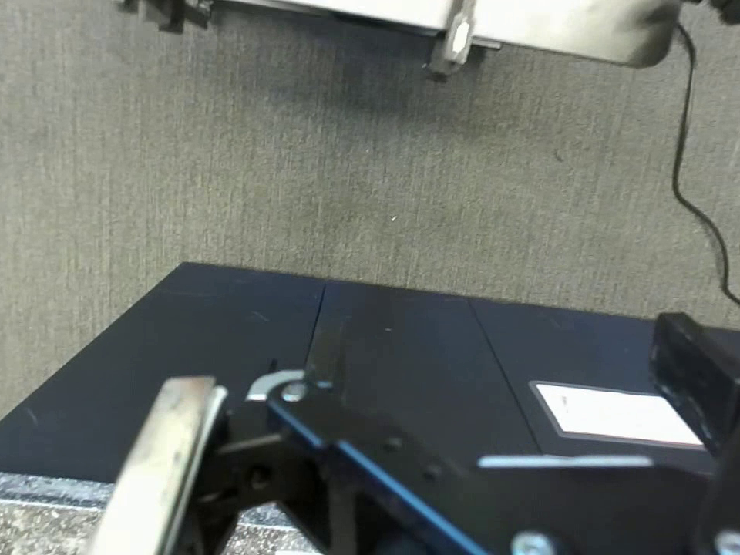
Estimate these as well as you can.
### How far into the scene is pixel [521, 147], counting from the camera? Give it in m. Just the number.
1.247

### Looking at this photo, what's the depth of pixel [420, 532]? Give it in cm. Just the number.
7.7

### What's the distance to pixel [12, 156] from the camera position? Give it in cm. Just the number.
130.0

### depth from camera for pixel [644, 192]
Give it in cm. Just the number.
126.5

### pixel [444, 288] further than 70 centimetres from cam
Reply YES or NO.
YES

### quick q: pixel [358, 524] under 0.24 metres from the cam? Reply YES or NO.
YES

